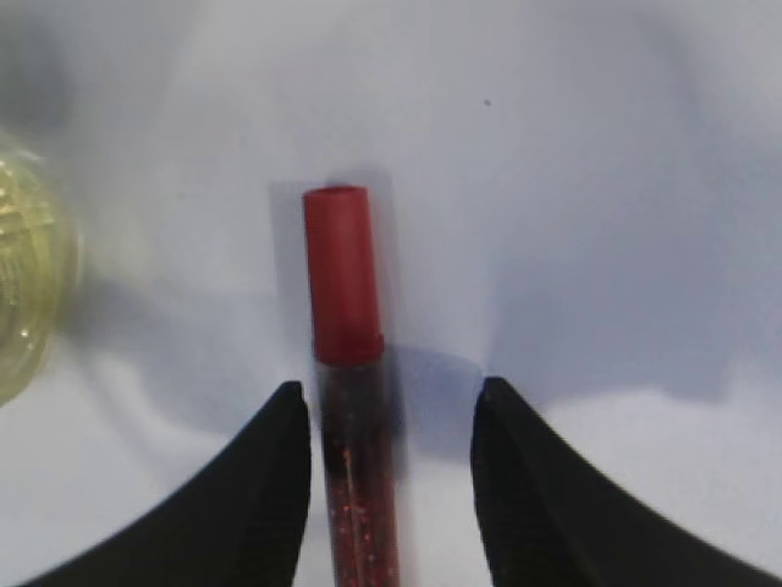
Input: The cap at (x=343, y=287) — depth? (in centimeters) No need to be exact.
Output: approx. 11 cm
